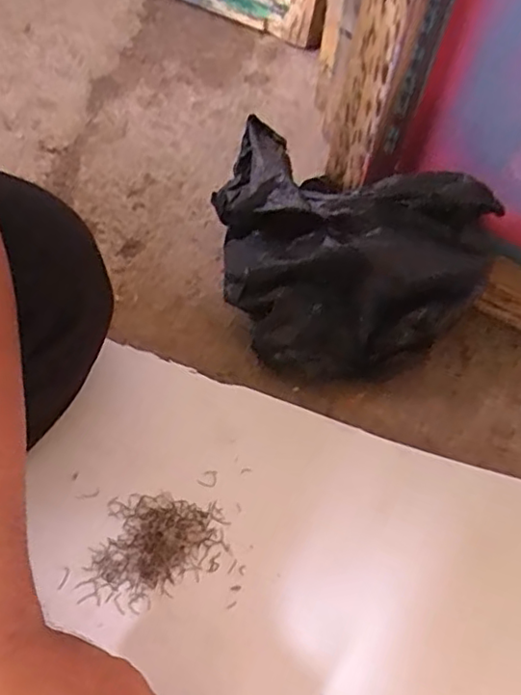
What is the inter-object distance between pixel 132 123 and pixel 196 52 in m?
0.121

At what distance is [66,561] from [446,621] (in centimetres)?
26.4

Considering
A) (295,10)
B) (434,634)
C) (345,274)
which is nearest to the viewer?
(434,634)

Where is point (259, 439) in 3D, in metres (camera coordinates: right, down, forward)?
(-0.001, 0.070, 0.472)

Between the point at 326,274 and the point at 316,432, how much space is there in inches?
4.75

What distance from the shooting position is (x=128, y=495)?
446 millimetres

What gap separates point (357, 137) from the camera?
49.6 centimetres

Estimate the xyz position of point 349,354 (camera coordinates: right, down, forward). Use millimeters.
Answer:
(72, 6, 504)

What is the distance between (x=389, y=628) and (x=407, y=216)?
285mm

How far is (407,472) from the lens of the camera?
1.517ft

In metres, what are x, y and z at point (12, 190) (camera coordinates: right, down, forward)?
(-0.167, -0.105, 0.423)

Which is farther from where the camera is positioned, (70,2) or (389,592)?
(70,2)

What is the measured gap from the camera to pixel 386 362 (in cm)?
49.6

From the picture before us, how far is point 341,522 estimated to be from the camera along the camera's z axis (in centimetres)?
44.8

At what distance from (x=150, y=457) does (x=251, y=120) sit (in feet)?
0.851

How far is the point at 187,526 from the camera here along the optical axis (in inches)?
17.25

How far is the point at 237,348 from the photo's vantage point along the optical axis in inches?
20.65

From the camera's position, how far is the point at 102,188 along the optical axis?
23.68 inches

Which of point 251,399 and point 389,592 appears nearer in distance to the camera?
point 389,592

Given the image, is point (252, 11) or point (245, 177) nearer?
point (245, 177)

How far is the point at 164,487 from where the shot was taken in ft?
1.476

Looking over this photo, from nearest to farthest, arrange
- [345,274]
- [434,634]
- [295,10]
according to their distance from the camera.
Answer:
[434,634] → [345,274] → [295,10]

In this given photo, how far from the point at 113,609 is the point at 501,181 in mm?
420
